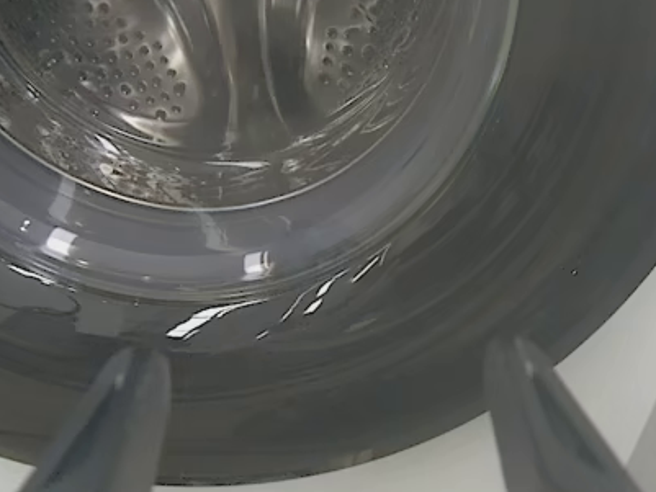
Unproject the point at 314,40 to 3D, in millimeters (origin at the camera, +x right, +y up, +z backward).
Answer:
(-6, 99, -381)

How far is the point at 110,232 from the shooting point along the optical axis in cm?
41.4

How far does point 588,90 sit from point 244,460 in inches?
9.54

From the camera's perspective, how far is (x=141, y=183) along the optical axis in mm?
416

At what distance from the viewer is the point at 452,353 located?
1.245 ft

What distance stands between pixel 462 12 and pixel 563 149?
0.073 meters

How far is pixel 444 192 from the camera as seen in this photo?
37.4cm

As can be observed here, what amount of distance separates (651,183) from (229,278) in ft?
0.675

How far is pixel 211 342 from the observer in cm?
39.4

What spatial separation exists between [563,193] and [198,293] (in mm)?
186

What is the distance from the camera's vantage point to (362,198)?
1.304 feet

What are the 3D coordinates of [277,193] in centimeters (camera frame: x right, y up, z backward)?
(-2.6, 2.7, -41.5)

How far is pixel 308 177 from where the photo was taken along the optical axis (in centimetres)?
41.0

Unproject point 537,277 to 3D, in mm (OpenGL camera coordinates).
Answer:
(94, -14, -359)

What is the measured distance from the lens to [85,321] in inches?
15.40

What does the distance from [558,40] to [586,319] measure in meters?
0.125

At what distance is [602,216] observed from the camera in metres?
0.340

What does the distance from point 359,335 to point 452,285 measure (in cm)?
5.1
